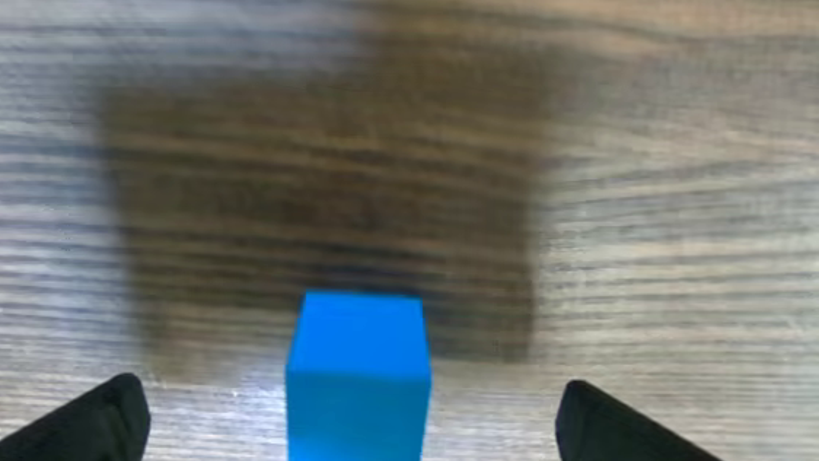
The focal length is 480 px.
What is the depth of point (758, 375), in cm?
11.0
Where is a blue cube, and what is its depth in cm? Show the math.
Position in the image: (359, 381)
Edge pixels: (285, 379), (431, 388)
Apparent size = √((431 − 285)² + (388 − 379)²) = 146 px
True size ≈ 2.6 cm
Distance from the camera = focal length × true size ÷ apparent size = 480 × 2.6 ÷ 146 = 8.5 cm
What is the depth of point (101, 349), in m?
0.116
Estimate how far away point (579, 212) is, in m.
0.096
